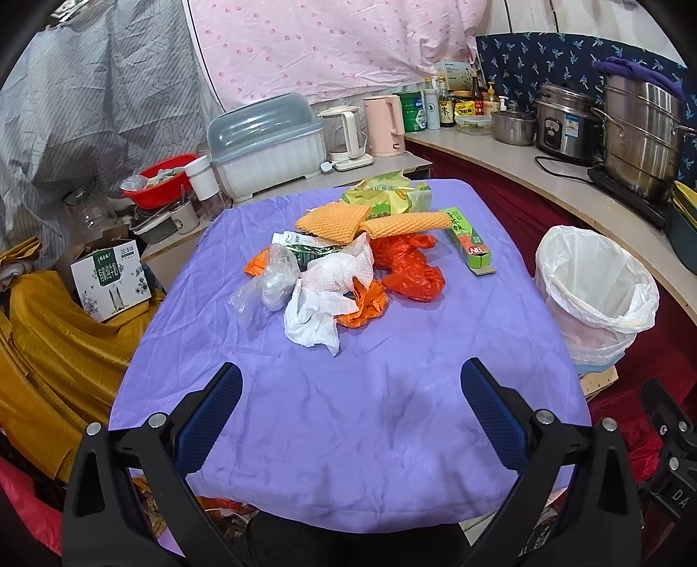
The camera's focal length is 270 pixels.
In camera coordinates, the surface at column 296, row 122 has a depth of 0.780 meters.
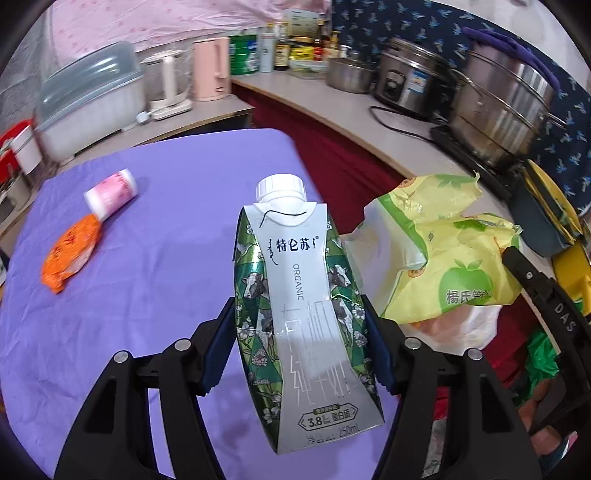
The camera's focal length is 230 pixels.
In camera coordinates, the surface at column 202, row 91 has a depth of 0.638 meters.
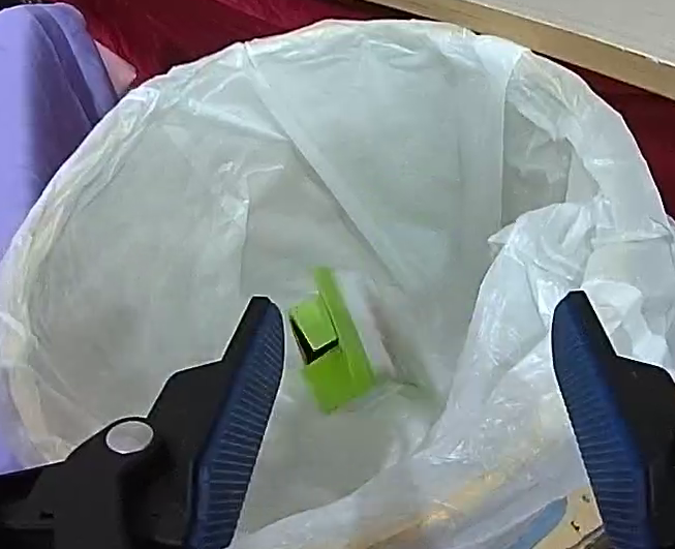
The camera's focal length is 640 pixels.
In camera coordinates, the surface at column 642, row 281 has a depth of 0.174 meters.
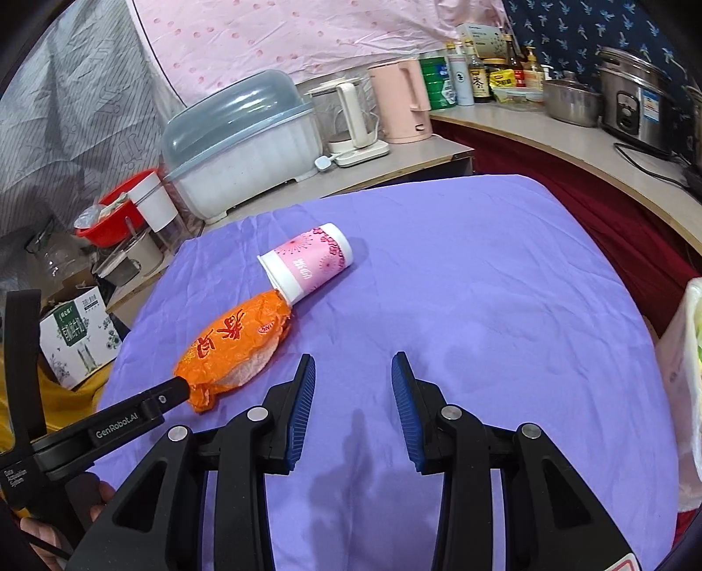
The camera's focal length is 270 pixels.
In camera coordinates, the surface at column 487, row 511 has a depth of 0.040 meters.
